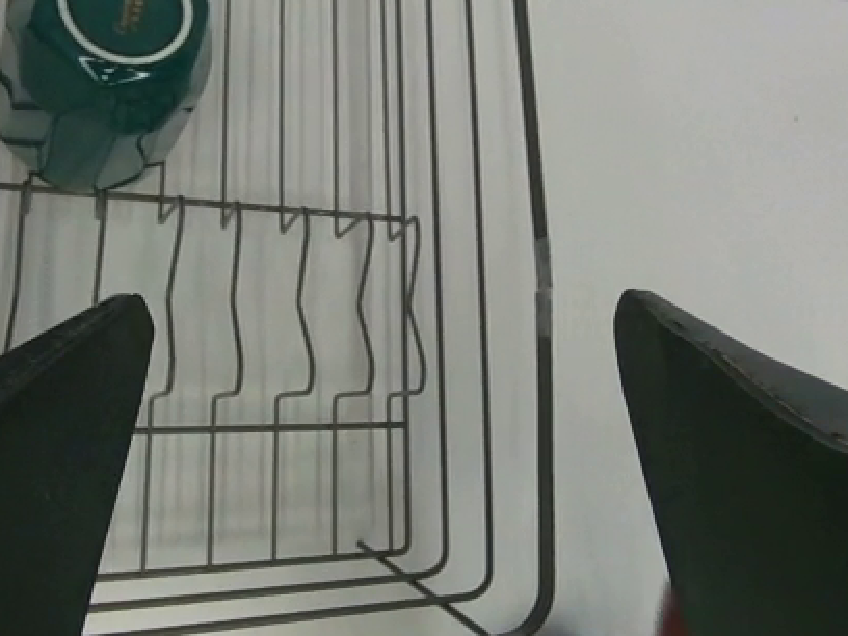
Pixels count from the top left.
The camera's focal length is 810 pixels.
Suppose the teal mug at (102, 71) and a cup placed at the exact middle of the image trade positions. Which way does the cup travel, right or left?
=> left
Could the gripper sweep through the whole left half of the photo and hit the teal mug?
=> yes
